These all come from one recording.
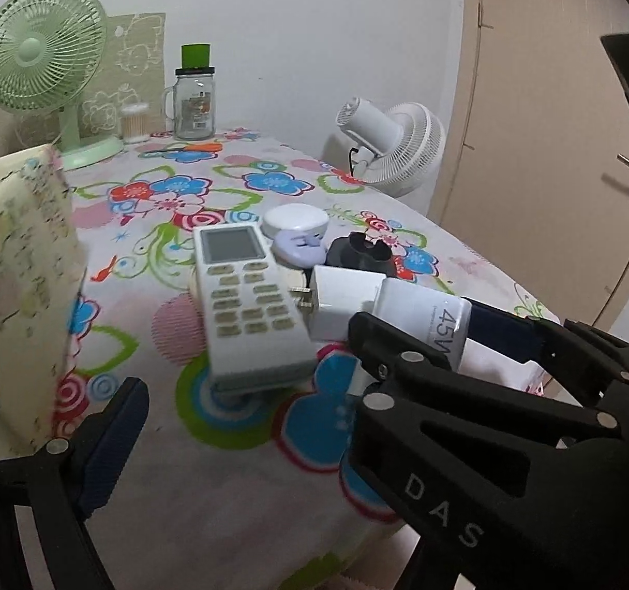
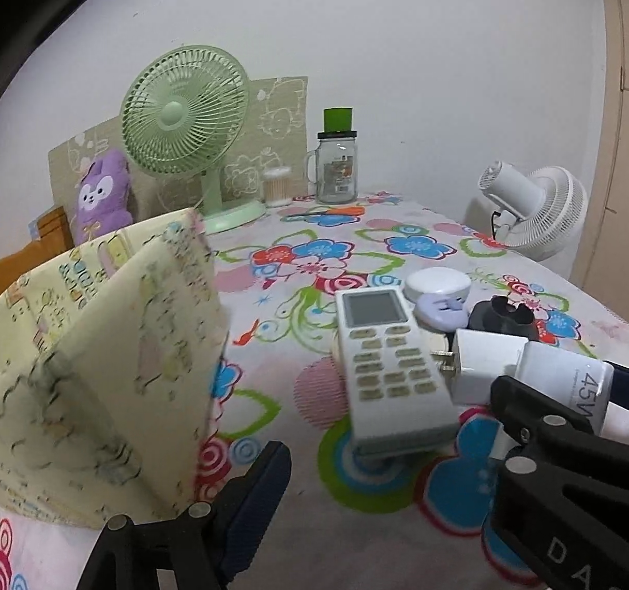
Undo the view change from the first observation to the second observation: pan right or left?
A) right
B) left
A
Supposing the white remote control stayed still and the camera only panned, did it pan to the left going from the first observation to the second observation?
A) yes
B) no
A
